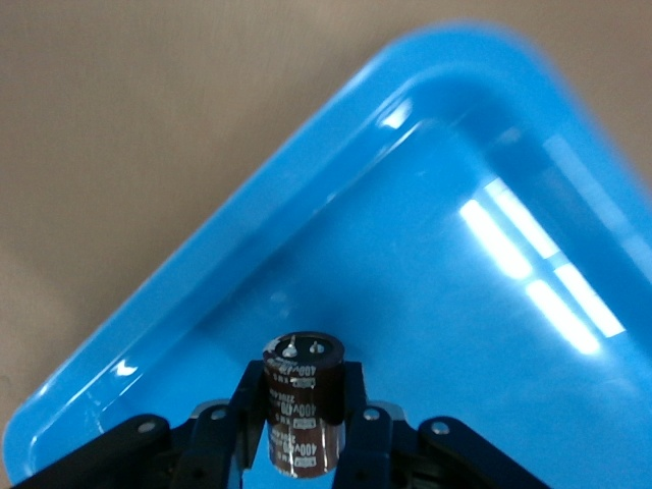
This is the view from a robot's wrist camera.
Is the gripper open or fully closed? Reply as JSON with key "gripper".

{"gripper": "partly open, closed around an object"}

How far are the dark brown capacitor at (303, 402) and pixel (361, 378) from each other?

approx. 1.0 inches

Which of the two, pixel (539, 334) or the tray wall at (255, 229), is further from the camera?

pixel (539, 334)

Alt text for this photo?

Black gripper holding a capacitor over a blue tray

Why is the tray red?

It's blue, not red.

